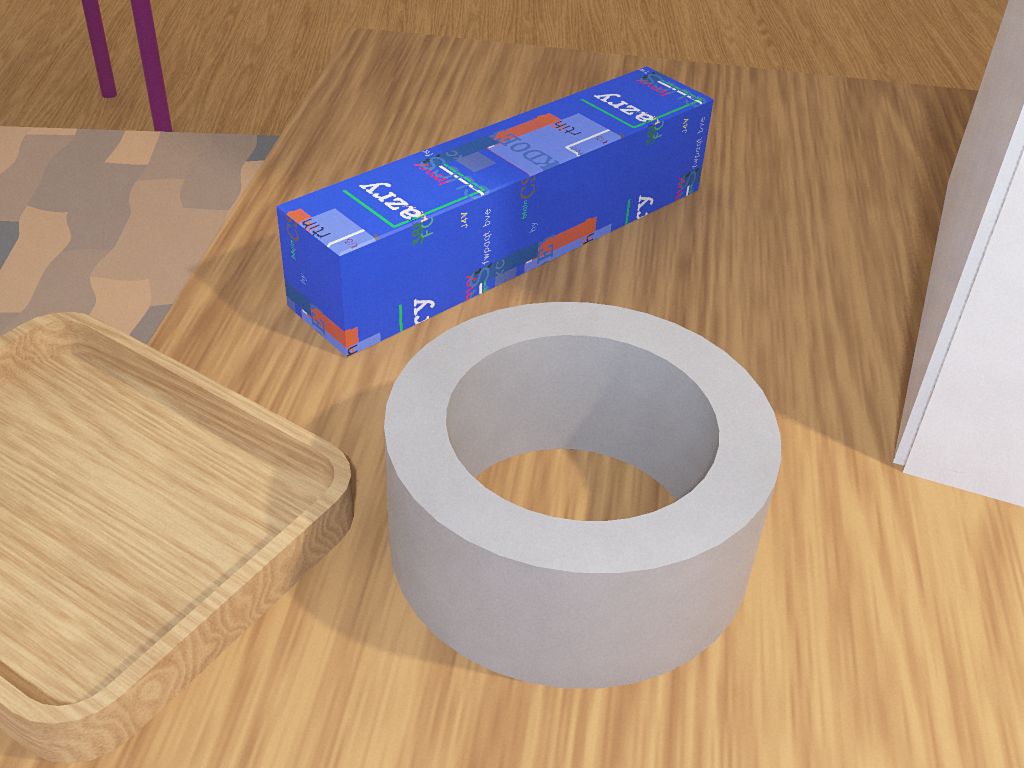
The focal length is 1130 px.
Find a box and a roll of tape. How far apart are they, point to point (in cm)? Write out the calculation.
Box: at (488, 206), depth ≈ 41.3 cm
Roll of tape: at (561, 570), depth ≈ 27.3 cm
Gap across the image ≈ 11.2 cm
Depth gap = 41.3 − 27.3 = 14.0 cm
Distance = √(gap across the image² + depth gap²) = √(11.2² + 14.0²) = 17.9 cm
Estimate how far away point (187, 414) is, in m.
0.375
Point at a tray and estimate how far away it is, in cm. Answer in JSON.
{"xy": [138, 528], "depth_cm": 33.6}
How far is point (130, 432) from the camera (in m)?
0.367
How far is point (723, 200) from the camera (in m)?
0.498
